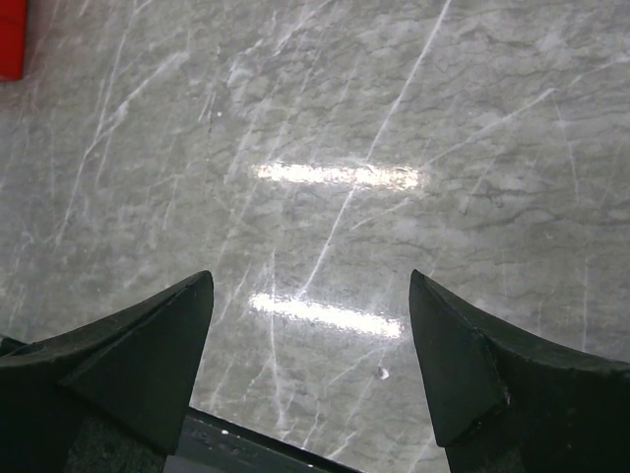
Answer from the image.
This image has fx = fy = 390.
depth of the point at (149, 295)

The point at (149, 295) sits 0.358m from the camera.

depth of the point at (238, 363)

The point at (238, 363) sits 0.315m from the camera.

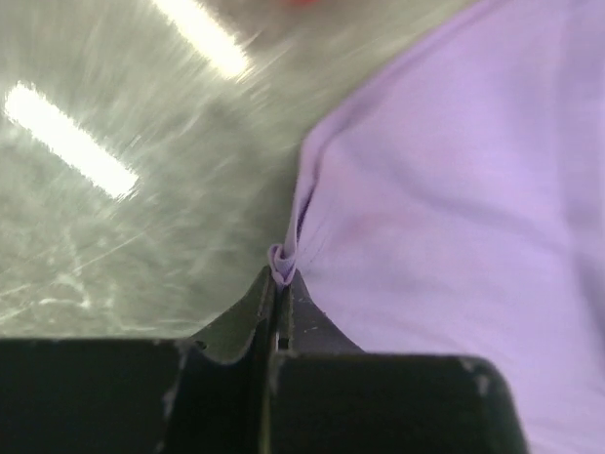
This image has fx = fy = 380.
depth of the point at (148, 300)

The point at (148, 300) sits 0.215m from the camera.

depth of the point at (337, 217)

The point at (337, 217) sits 0.222m from the camera.

